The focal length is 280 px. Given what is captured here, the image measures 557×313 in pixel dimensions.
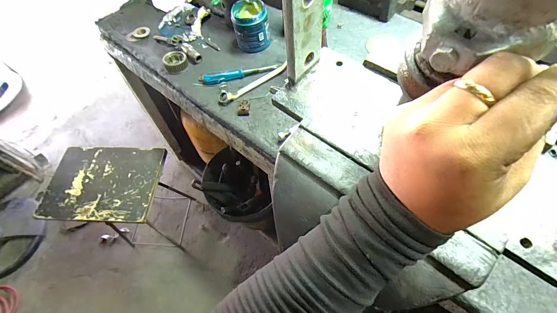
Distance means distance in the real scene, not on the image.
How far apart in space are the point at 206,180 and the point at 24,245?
1.072m

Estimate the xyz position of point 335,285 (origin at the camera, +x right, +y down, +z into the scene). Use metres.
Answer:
(0.040, 0.089, 0.191)

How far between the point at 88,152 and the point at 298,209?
3.358 feet

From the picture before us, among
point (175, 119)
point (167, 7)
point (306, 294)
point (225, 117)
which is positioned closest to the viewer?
point (306, 294)

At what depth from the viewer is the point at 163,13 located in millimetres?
902

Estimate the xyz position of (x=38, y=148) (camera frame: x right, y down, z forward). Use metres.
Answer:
(-1.339, -0.042, 1.547)

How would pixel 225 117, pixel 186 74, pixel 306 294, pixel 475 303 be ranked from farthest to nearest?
pixel 186 74 > pixel 225 117 > pixel 475 303 > pixel 306 294

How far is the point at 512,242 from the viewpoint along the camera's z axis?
22.9 centimetres

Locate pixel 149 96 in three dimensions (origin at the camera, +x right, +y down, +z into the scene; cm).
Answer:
(-52.4, -24.5, 112.4)

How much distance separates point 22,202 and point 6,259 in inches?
11.24

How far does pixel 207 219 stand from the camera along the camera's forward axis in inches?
54.72

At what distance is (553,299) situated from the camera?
1.391 feet

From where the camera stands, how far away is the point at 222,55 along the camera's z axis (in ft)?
2.518

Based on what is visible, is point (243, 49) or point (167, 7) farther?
point (167, 7)

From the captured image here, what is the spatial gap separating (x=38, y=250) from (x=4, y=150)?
509 mm

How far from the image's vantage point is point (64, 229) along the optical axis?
55.13 inches

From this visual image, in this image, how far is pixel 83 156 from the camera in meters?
1.005

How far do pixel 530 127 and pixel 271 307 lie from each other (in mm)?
185

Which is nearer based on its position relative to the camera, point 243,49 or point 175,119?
point 243,49

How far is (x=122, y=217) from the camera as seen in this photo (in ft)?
2.871

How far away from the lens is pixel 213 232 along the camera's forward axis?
4.447ft

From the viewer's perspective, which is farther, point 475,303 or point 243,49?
point 243,49

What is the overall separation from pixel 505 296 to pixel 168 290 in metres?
1.268
